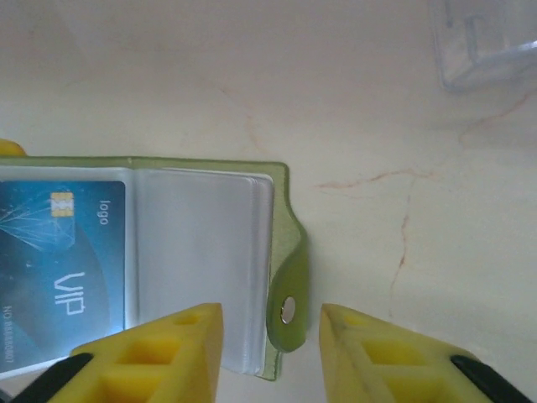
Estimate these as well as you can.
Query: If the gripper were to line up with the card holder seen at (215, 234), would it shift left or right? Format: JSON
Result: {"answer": "left"}
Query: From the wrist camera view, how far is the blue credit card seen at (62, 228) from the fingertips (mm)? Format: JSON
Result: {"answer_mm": 112}
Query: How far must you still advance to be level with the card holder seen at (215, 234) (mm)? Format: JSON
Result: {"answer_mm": 67}
